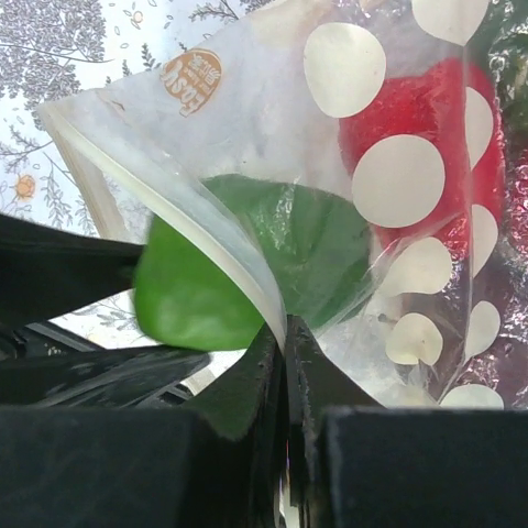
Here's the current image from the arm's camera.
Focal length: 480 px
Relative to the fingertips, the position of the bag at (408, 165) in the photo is higher.
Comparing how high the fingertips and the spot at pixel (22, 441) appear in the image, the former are higher.
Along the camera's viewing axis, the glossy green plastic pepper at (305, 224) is 16.1 centimeters out.
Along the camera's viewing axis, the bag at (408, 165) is 15.5 centimeters out.
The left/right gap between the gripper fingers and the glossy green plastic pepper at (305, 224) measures 0.6 centimeters to the right.
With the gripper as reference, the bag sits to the right.
